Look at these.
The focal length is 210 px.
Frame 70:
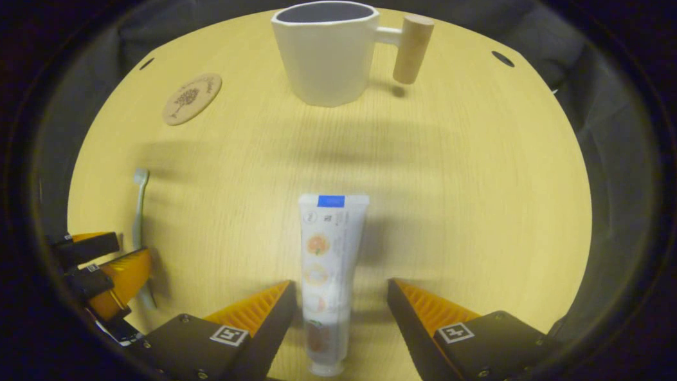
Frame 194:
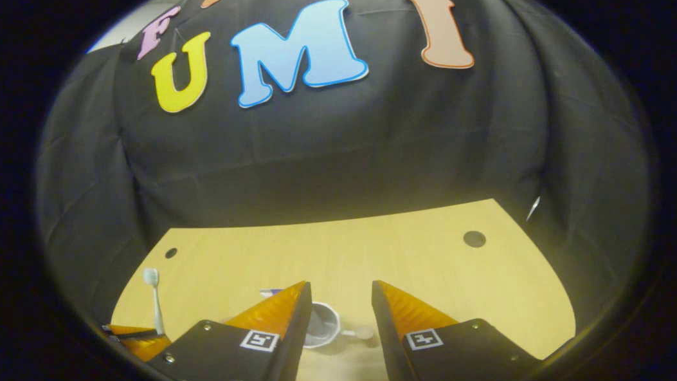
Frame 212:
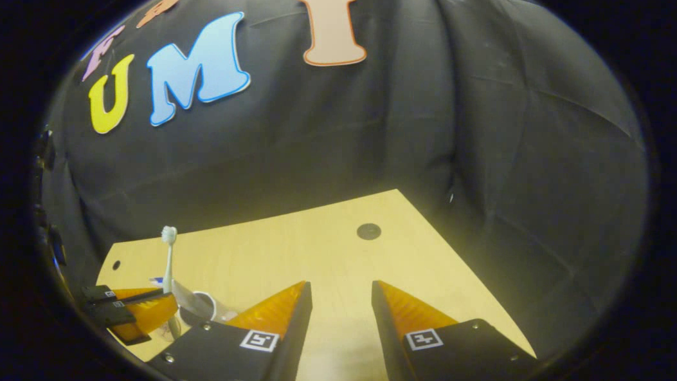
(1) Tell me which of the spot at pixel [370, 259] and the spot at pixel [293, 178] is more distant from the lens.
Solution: the spot at pixel [293, 178]
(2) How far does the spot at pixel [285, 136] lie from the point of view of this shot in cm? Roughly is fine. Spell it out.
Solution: forty-seven centimetres
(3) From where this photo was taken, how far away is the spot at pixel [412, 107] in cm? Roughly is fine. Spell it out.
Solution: forty-eight centimetres
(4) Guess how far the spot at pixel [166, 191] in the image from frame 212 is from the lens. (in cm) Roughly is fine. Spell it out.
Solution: forty-six centimetres
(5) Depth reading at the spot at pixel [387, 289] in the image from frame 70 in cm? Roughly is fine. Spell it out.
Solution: thirteen centimetres
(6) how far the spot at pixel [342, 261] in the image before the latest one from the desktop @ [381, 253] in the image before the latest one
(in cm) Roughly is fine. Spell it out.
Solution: eight centimetres
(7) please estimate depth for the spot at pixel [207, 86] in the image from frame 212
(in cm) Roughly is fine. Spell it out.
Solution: thirty-six centimetres
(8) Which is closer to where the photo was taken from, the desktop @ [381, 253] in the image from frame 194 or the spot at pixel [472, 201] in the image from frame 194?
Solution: the desktop @ [381, 253] in the image from frame 194
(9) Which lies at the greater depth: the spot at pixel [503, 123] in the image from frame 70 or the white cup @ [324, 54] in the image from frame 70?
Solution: the spot at pixel [503, 123] in the image from frame 70
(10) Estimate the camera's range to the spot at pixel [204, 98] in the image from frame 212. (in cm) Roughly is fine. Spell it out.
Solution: thirty-seven centimetres
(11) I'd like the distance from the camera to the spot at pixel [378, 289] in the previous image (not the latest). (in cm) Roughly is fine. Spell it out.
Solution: thirteen centimetres
